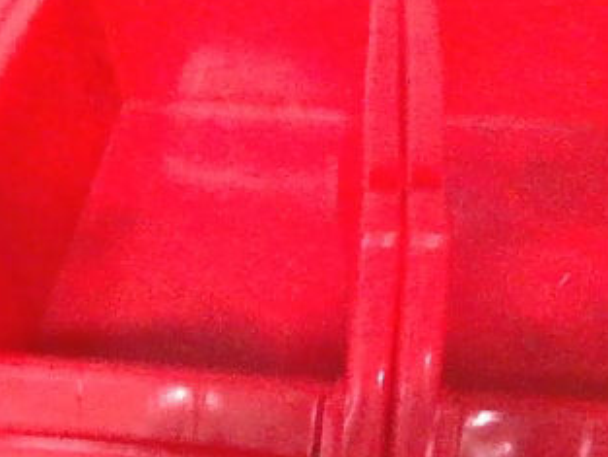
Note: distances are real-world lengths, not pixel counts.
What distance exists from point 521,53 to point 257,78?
0.102 m

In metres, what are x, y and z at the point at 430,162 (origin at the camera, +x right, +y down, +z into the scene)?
(0.030, -0.016, 0.184)

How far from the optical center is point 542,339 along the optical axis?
242 mm

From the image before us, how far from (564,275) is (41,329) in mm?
174

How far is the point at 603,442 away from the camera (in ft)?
0.575

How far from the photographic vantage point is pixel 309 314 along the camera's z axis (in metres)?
0.250

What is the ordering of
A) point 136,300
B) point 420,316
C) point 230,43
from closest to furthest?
point 420,316 → point 136,300 → point 230,43

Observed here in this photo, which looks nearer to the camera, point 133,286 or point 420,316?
point 420,316

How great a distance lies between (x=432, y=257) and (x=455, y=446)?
0.145 ft

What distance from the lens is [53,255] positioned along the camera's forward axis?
0.254m

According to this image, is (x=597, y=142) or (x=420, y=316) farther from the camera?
(x=597, y=142)

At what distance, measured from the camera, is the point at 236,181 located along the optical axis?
289 millimetres

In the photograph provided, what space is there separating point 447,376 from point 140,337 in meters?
0.097

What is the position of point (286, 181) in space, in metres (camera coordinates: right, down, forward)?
(-0.007, -0.018, 0.289)

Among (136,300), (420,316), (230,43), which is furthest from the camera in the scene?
(230,43)

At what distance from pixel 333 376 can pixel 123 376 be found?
0.075 metres

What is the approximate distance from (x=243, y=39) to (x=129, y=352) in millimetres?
126

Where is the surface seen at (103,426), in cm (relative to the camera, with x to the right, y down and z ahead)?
(-4.9, 4.8, 18.5)

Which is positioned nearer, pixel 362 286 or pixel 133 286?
pixel 362 286

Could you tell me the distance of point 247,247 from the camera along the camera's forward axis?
0.268m

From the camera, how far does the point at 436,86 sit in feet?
0.667

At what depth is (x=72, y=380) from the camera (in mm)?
182

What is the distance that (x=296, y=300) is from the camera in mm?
254
